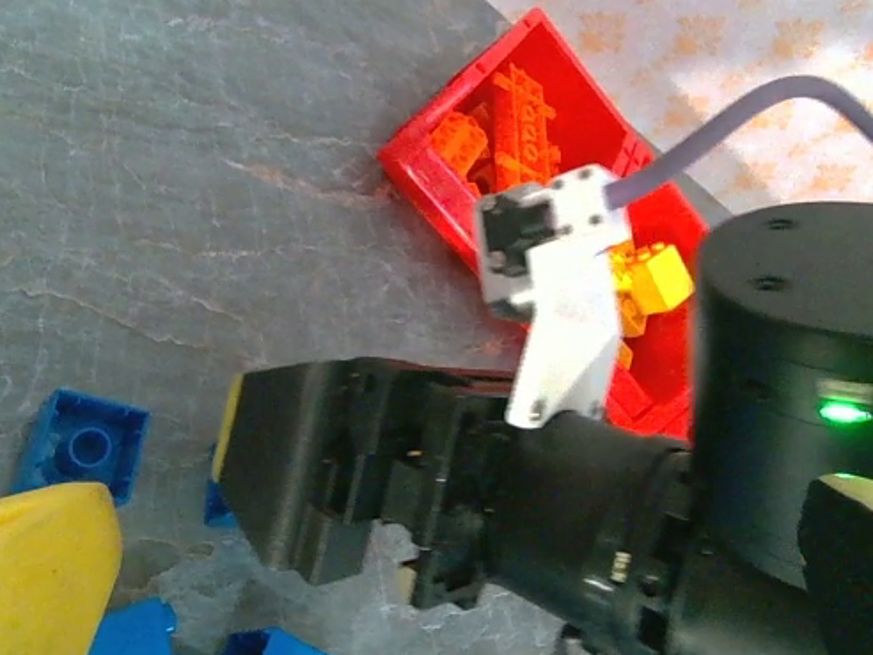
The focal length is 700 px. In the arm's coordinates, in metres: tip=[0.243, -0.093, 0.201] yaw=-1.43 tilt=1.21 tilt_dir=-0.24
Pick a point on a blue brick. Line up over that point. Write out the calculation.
Blue brick: at (86, 437)
Spot straight below the gripper: (21, 635)
Error right in the picture ≈ -0.003 m
Error up in the picture ≈ 0.058 m
Picture right, in the arm's axes = (cos(yaw), sin(yaw)) = (cos(-1.43), sin(-1.43)) = (0.140, -0.990)
Picture up, in the arm's axes = (-sin(yaw), cos(yaw)) = (0.990, 0.140)
Move = error right × picture right + error up × picture up = -0.003 × (0.140, -0.990) + 0.058 × (0.990, 0.140) = (0.057, 0.011) m
Target = tip + move = (0.243, -0.093) + (0.057, 0.011) = (0.300, -0.082) m
Length of the move = √(0.057² + 0.011²) = 0.058 m
Lined up before moving (within 0.02 m)? 0.058 ≥ 0.02, so no
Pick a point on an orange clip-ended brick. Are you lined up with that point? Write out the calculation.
Orange clip-ended brick: at (527, 157)
Spot straight below the gripper: (21, 635)
Error right in the picture ≈ 0.199 m
Error up in the picture ≈ 0.286 m
Picture right, in the arm's axes = (cos(yaw), sin(yaw)) = (cos(-1.43), sin(-1.43)) = (0.140, -0.990)
Picture up, in the arm's axes = (-sin(yaw), cos(yaw)) = (0.990, 0.140)
Move = error right × picture right + error up × picture up = 0.199 × (0.140, -0.990) + 0.286 × (0.990, 0.140) = (0.311, -0.157) m
Target = tip + move = (0.243, -0.093) + (0.311, -0.157) = (0.554, -0.250) m
Length of the move = √(0.311² + (-0.157)²) = 0.348 m
Lined up (within 0.02 m)? 0.348 ≥ 0.02, so no
